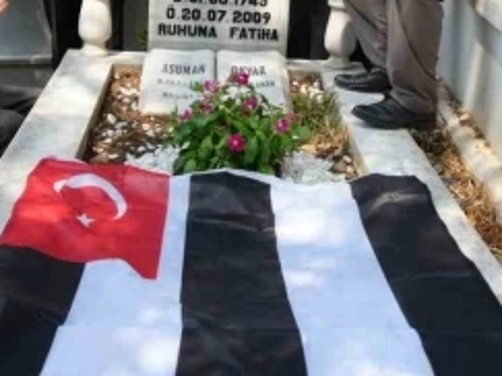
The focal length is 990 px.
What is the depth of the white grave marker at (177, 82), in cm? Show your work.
Edge pixels: (140, 78), (214, 78)
Real size across the line of sight ≈ 33.0 cm
Apparent size = 214 - 140 = 74 px
Distance from the camera = focal length * real size / apparent size = 990 * 33.0 / 74 = 441.5 cm
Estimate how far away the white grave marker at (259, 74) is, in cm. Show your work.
Edge pixels: (217, 81), (289, 81)
Real size across the line of sight ≈ 31.9 cm
Apparent size = 289 - 217 = 72 px
Distance from the camera = focal length * real size / apparent size = 990 * 31.9 / 72 = 438.6 cm
